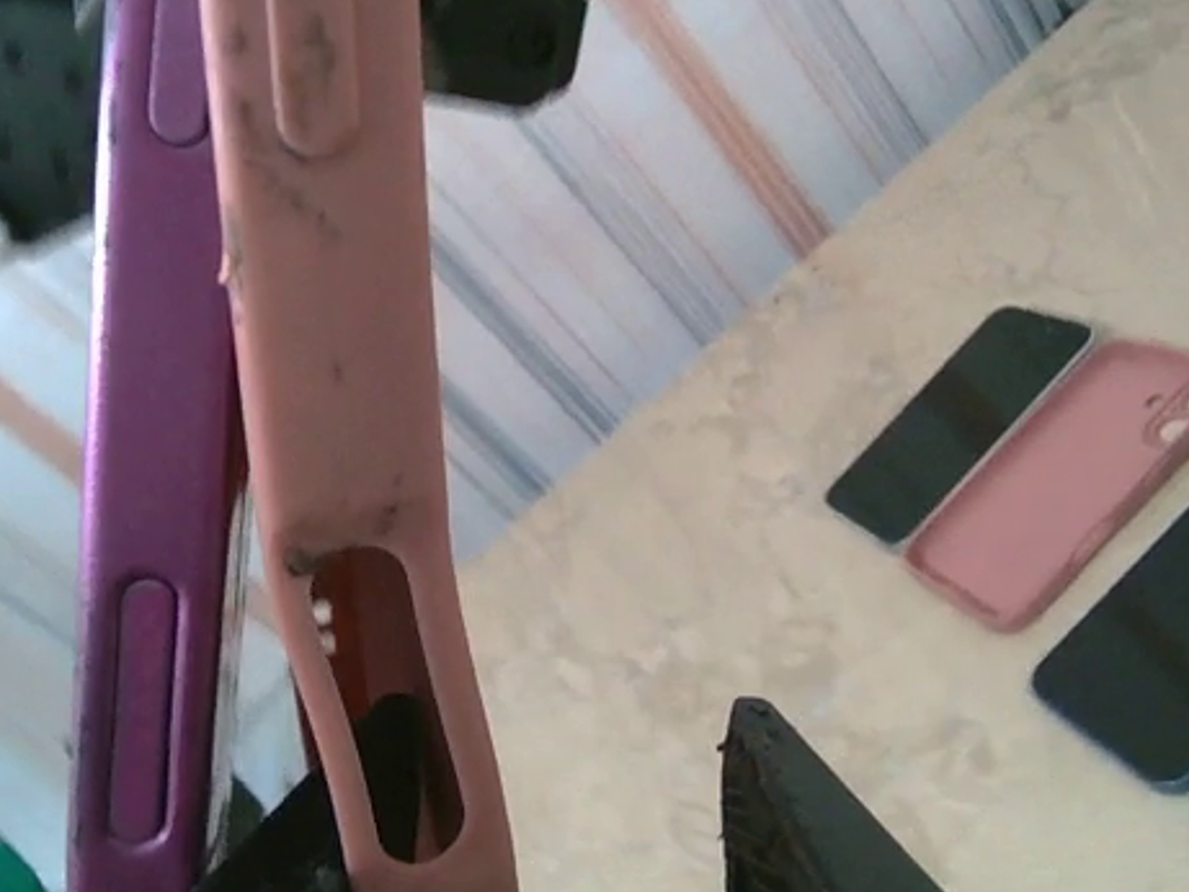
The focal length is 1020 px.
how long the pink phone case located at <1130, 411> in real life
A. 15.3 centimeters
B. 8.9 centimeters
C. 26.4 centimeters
A.
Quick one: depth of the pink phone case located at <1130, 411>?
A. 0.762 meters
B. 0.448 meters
B.
